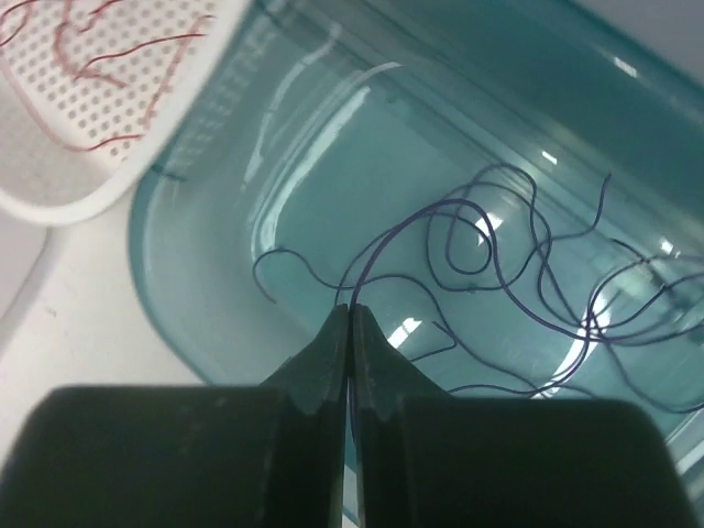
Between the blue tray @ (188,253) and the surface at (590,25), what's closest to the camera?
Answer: surface at (590,25)
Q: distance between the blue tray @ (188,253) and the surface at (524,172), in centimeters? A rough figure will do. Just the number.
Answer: 24
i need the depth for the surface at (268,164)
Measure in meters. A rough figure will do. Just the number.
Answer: 0.30
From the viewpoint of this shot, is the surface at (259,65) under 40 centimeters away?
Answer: yes
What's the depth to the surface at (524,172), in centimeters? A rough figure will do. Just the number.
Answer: 26
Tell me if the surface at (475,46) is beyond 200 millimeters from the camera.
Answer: yes
